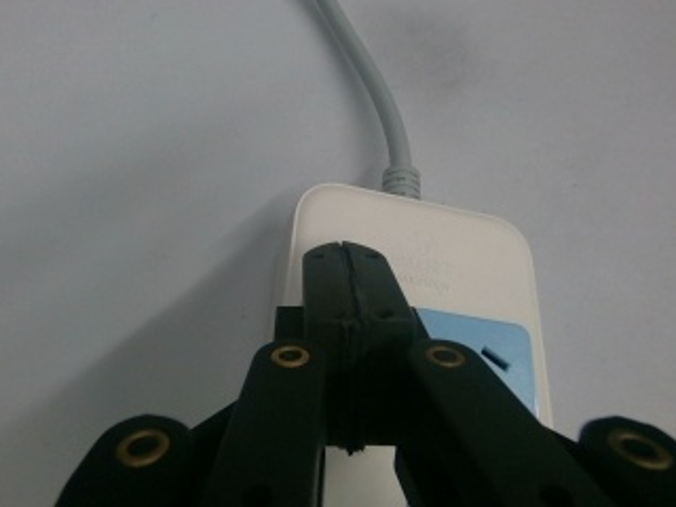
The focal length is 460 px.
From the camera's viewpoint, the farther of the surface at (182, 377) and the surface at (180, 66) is the surface at (180, 66).
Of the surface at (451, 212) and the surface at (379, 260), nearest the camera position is the surface at (379, 260).
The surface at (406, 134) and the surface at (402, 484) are 5.3 inches apart.
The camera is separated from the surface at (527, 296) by 5.1 inches.
